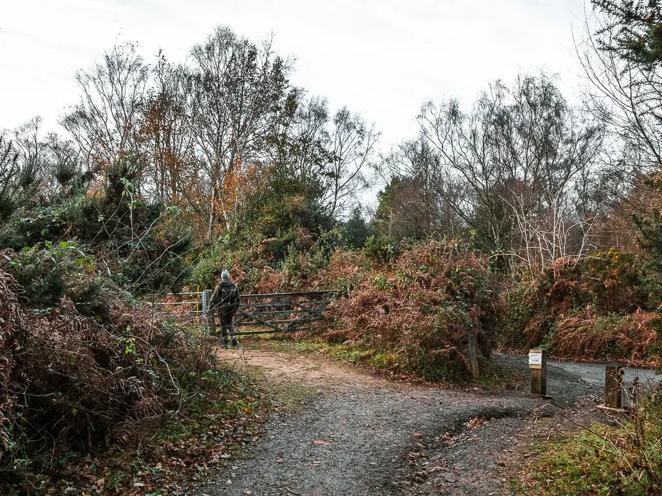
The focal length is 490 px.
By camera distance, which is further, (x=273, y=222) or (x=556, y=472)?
(x=273, y=222)

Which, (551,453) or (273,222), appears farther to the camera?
(273,222)

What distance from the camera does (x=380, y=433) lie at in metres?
6.50

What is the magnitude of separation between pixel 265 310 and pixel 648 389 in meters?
11.4

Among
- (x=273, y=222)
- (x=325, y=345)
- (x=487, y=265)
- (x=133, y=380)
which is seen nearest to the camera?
(x=133, y=380)

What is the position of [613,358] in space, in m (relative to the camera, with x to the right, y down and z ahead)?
(7.49, 2.92, 13.07)

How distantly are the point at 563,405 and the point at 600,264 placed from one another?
7.29 m

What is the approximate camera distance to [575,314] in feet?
46.7

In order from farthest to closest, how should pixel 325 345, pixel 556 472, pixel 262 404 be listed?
pixel 325 345 → pixel 262 404 → pixel 556 472

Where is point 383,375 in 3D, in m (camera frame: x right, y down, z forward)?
(1.05, 2.58, 9.95)

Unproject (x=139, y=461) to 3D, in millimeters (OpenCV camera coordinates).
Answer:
(-1963, 2188, 5051)

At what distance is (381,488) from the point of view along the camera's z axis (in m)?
4.92

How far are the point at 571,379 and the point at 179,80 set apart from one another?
21.4 m

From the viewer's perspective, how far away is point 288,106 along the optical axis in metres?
25.2

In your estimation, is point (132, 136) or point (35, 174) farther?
point (132, 136)

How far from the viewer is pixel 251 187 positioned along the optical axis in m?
22.4

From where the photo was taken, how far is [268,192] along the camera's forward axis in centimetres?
2194

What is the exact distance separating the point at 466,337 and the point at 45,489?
25.2 feet

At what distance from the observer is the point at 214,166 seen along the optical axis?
76.7ft

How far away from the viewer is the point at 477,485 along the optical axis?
15.9 feet

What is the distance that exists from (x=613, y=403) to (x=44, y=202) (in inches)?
397

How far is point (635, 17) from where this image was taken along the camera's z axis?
301 inches

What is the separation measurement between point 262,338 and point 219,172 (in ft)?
37.8
